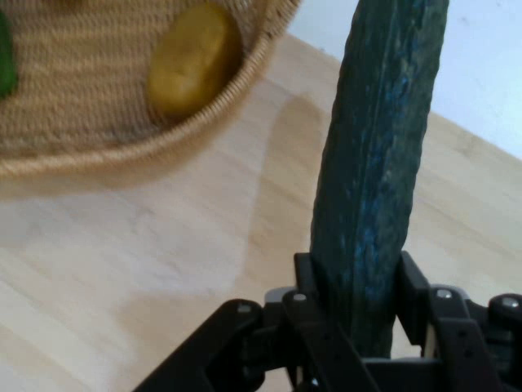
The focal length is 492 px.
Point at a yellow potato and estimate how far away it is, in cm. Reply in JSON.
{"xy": [193, 58], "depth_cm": 34.1}
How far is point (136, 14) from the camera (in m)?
0.406
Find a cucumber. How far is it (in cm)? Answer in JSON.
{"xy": [380, 163], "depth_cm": 15.8}
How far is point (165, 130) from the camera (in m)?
0.377
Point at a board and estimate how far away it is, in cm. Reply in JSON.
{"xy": [163, 261], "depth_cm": 35.1}
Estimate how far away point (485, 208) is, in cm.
36.4
